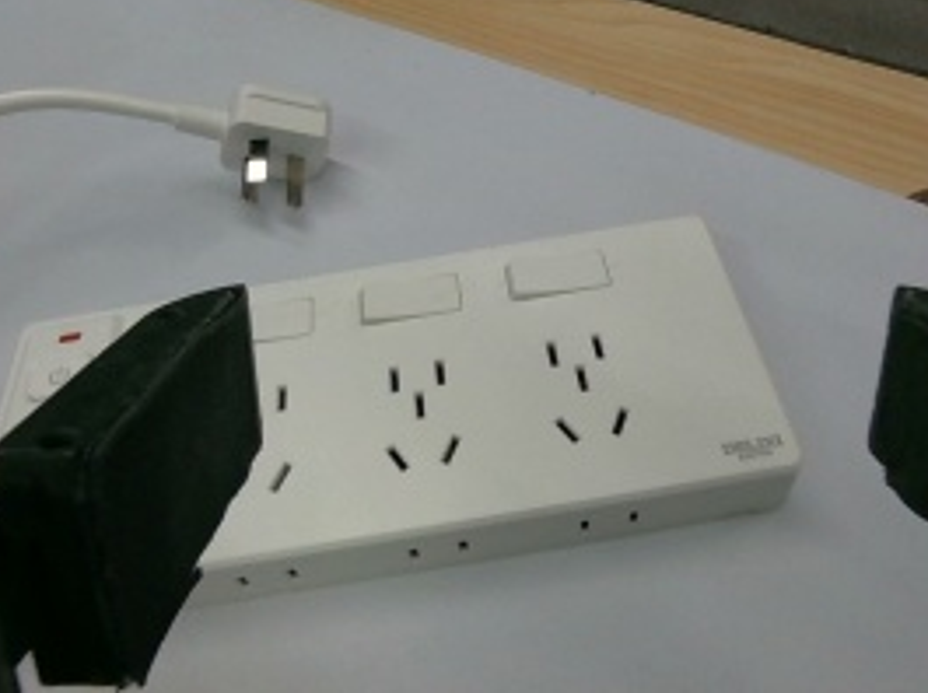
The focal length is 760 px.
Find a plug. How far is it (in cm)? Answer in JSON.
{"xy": [278, 134], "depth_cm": 26.7}
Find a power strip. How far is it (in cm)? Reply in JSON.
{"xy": [520, 404], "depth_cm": 20.1}
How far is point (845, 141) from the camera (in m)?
0.316
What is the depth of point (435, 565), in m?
0.199
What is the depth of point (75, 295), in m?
0.272
